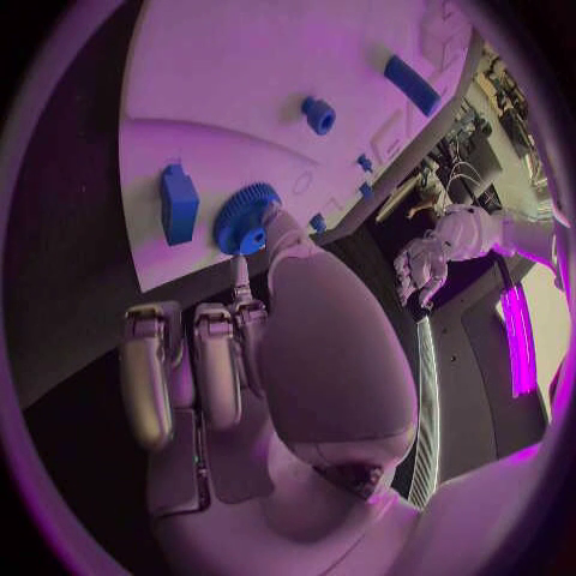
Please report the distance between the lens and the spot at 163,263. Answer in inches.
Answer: 4.1 inches
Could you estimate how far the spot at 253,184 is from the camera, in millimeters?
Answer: 108 millimeters
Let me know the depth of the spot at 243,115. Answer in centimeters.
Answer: 5.2 centimeters
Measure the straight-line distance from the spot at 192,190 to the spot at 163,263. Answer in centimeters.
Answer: 7.3 centimeters
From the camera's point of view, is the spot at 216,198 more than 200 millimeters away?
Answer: No
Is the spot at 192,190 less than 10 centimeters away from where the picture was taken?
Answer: Yes
